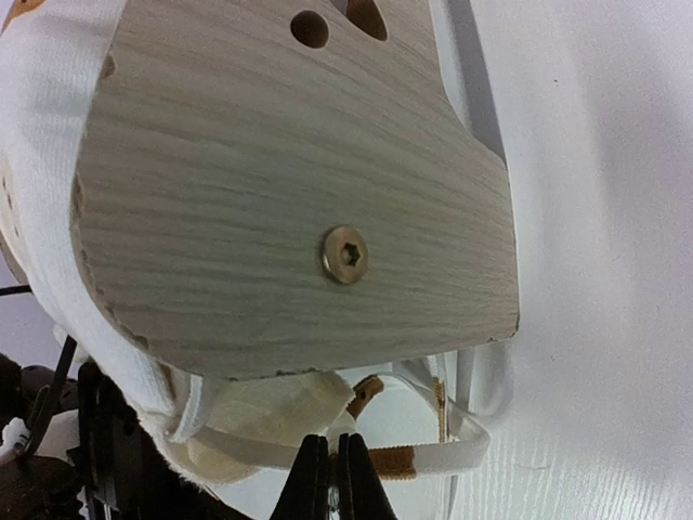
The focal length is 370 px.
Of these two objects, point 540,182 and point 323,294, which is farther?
point 540,182

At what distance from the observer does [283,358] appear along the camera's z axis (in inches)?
3.03

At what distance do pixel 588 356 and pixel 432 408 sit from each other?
77 millimetres

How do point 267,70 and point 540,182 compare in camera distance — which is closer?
point 267,70

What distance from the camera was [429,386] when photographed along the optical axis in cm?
16.5

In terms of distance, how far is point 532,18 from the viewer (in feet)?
0.446

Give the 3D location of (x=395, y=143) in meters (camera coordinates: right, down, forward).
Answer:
(0.016, -0.034, 0.102)

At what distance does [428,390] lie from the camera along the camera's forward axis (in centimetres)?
16.5

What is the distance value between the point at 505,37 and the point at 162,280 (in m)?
0.182

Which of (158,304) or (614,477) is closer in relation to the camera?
(158,304)

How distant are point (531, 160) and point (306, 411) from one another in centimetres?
13.0

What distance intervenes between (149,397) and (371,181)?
0.252ft

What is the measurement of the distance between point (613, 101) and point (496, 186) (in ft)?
0.208

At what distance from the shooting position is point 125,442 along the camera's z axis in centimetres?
14.1

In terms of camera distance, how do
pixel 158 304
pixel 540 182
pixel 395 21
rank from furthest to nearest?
1. pixel 540 182
2. pixel 395 21
3. pixel 158 304

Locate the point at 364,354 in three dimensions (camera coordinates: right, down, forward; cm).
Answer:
(0.6, 2.3, 9.1)

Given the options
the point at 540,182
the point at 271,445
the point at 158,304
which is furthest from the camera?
the point at 540,182

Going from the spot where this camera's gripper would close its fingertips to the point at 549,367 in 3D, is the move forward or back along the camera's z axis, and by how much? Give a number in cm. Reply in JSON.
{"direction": "forward", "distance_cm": 3.3}

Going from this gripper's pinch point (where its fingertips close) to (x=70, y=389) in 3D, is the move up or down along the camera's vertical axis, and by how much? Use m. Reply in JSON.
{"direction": "down", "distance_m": 0.021}

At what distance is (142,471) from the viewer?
0.150 m

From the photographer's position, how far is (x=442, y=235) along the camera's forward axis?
113 mm

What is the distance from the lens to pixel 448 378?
161 mm

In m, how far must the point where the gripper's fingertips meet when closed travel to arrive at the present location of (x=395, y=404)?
0.096

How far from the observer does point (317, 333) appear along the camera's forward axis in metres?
0.083

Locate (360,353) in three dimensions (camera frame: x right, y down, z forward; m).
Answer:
(0.005, 0.023, 0.090)

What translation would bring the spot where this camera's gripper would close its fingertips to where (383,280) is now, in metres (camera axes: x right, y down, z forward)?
(0.012, -0.047, 0.003)

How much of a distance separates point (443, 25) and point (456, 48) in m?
0.021
